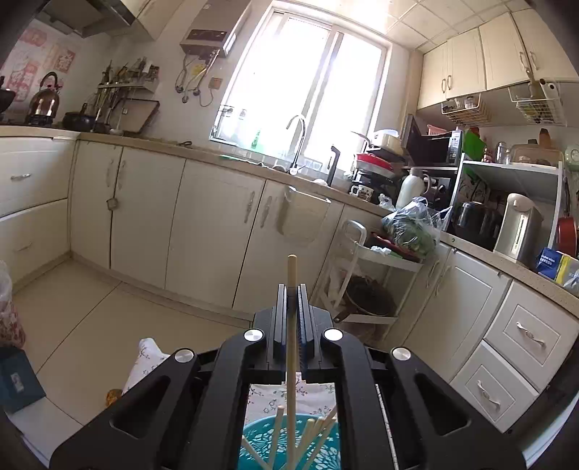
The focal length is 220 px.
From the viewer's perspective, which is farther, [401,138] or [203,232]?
[401,138]

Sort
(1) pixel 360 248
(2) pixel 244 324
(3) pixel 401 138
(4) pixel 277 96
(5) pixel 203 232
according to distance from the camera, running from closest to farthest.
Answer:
1. (1) pixel 360 248
2. (5) pixel 203 232
3. (2) pixel 244 324
4. (3) pixel 401 138
5. (4) pixel 277 96

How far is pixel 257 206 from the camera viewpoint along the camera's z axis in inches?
37.36

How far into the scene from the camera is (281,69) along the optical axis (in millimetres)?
1316

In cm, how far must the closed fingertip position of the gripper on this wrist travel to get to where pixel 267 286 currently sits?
95.2

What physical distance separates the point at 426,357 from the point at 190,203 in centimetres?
119.5

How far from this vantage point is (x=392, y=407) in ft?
0.16

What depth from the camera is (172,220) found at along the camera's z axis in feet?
3.02

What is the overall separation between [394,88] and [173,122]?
169.2 cm

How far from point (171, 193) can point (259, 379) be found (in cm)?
99.7

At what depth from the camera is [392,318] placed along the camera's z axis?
2.927 feet

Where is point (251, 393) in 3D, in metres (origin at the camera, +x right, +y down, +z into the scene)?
(-0.061, 0.264, 0.300)

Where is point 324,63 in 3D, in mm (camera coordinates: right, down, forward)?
(281, -1330, 1339)

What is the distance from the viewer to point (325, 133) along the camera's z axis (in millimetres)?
1492

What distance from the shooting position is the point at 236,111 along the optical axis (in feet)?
4.43

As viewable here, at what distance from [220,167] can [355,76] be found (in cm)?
138.0

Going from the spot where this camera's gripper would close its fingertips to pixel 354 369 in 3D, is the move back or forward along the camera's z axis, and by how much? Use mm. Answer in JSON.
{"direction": "back", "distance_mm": 72}

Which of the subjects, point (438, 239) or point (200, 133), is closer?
point (438, 239)

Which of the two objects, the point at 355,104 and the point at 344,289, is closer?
the point at 344,289

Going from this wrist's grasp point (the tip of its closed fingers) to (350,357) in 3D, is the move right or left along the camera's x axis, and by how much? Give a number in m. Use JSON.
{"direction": "right", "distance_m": 0.021}

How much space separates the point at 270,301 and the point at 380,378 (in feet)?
3.49

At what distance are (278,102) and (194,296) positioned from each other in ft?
4.48

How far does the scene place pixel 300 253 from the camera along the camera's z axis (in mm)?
1022

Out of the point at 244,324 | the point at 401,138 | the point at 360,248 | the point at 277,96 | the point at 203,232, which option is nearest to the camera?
the point at 360,248

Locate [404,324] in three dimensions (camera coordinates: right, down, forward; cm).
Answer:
(53.1, 40.6, 85.8)

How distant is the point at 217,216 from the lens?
37.01 inches

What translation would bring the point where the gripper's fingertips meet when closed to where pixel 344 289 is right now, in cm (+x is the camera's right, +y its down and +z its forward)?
(21.6, 17.4, 68.9)
